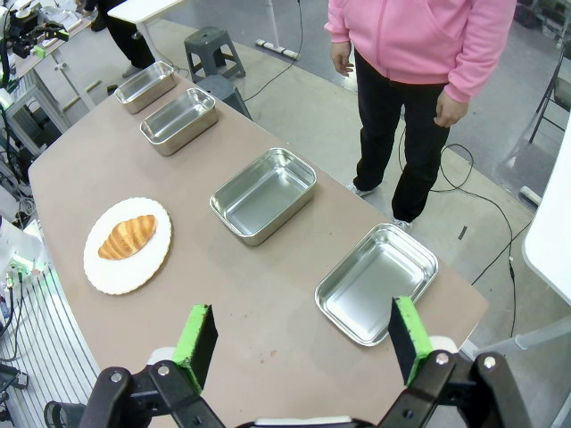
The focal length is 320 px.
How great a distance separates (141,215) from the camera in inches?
25.27

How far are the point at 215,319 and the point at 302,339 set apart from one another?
0.497ft

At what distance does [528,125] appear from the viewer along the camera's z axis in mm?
1770

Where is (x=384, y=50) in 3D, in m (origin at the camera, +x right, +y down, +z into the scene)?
(0.252, -0.434, 0.711)

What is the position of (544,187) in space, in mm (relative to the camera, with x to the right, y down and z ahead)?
(1604, -206, 1522)

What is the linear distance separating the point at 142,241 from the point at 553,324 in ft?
3.395

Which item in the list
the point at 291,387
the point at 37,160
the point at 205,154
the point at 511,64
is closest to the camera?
the point at 291,387

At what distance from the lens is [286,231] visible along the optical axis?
592 millimetres

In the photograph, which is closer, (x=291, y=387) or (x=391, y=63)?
(x=291, y=387)

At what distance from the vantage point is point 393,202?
1.454m

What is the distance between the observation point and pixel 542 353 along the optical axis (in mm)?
1108

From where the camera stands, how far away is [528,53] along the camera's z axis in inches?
86.79

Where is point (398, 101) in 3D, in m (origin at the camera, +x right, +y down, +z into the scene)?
(0.397, -0.423, 1.033)

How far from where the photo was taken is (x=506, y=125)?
1.794 meters

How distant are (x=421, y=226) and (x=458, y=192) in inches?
13.03

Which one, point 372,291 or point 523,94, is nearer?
point 372,291

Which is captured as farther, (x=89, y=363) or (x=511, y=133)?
(x=511, y=133)

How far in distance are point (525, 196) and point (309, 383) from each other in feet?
5.777

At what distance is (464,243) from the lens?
145.4 centimetres

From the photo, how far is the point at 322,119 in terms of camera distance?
2013 millimetres

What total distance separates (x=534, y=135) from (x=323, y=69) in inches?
65.53

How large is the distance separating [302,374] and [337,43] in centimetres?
93.7

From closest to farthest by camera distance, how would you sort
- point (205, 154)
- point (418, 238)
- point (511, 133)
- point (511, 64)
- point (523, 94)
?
point (205, 154)
point (418, 238)
point (511, 133)
point (523, 94)
point (511, 64)
